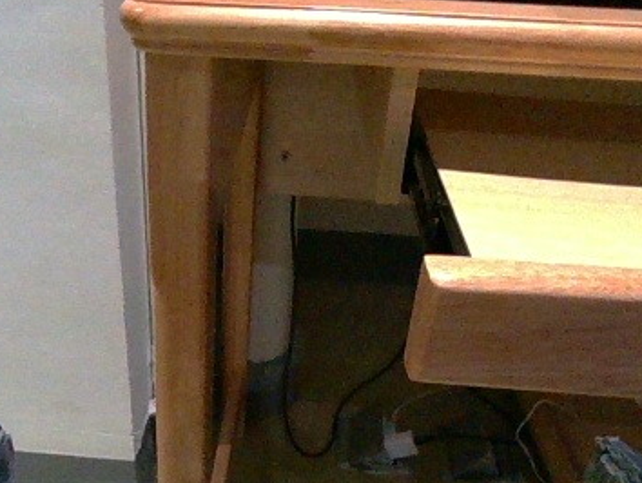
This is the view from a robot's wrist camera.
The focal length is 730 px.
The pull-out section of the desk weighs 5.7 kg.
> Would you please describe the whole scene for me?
A wooden desk with a rounded top edge stands beside a pale wall, and a sliding section is pulled out on the right. Underneath, in the shadows, a black cable hangs down and curls across the floor. Thinner pale wires and a small white object also lie down there.
> The honey-coloured wooden desk at column 184, row 315 is how far from the camera in centimeters? Round it. Tell me briefly.
Depth: 47 cm.
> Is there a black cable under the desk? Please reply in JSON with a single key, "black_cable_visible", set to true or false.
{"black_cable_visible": true}
> Please estimate how far the pull-out shelf at column 617, row 315 lies from the surface at column 189, row 98. Give it in centimeters. Round it. Tell me briefly.
~24 cm
> What is the distance between the honey-coloured wooden desk at column 184, row 315 and the surface at column 111, row 307, measured point to point in centimeters? Round it. Answer in a sentence.
It comes to 36 cm.
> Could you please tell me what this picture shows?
It shows part of a wooden desk with a pull-out section extended and some cables on the floor beneath it.
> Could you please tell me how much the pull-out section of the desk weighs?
The pull-out section of the desk weighs 5.7 kg.
